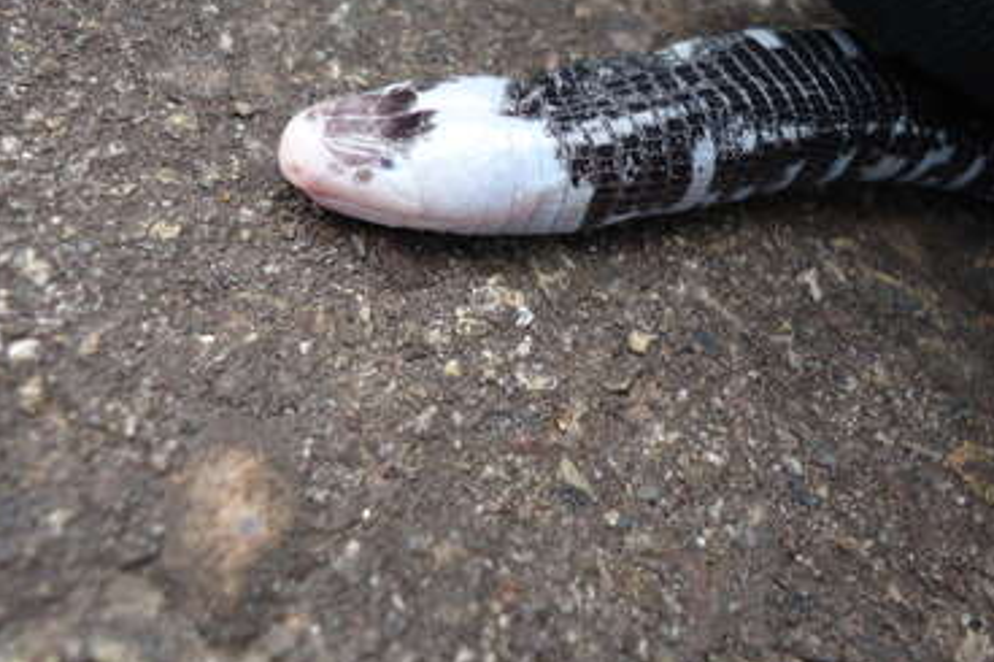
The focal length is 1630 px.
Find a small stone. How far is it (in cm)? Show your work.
Position in the image: (230, 533)
Edge pixels: (217, 630), (236, 439)
Size in the image = √((236 − 217)² + (630 − 439)²) = 192 px
Actual size ≈ 1.9 cm
Depth = focal length × actual size / size in the image = 1630 × 1.9 / 192 = 16.1 cm
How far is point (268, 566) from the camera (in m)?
0.16
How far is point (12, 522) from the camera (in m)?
0.16
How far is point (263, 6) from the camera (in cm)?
20.3
